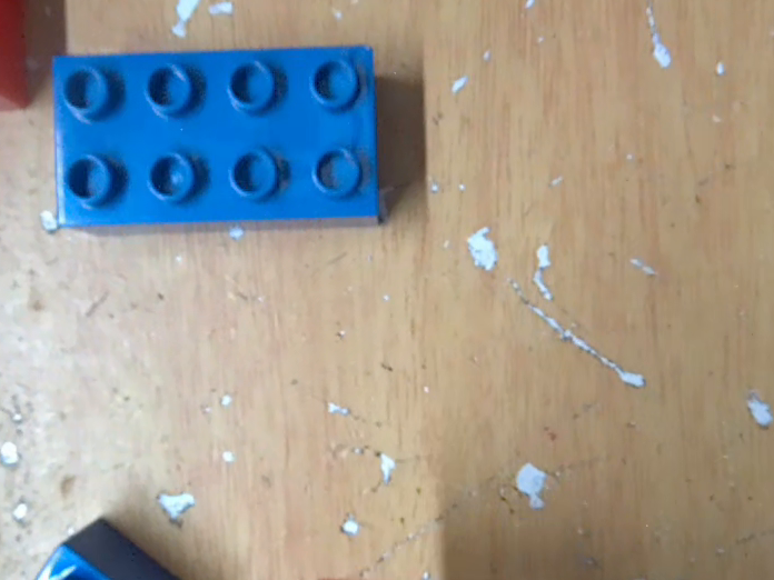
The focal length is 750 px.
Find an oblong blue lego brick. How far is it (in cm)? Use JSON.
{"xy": [244, 133], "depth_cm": 14.5}
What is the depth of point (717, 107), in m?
0.162
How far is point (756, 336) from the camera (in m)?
0.163
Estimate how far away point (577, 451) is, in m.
0.164
